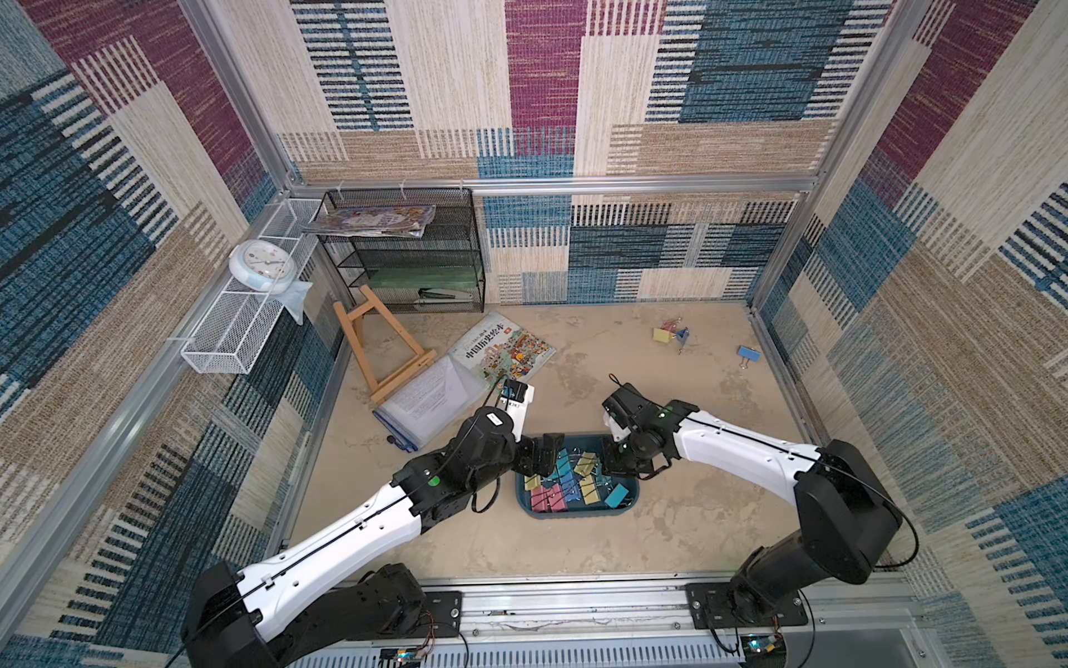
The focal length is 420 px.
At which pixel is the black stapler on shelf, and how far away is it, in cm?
(425, 293), 112.4 cm
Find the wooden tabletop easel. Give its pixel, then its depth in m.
(379, 394), 0.992 m
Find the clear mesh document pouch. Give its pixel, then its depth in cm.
(423, 411), 100.5 cm
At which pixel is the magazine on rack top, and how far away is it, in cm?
(410, 221), 88.4 cm
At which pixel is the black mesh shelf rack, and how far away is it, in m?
(439, 270), 1.103 m
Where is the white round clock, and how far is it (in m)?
(273, 268), 0.772 m
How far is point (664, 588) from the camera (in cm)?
78.6
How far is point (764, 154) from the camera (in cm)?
92.6
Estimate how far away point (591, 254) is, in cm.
113.7
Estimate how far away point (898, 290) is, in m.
0.774
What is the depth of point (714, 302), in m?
1.259
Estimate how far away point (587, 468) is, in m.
0.898
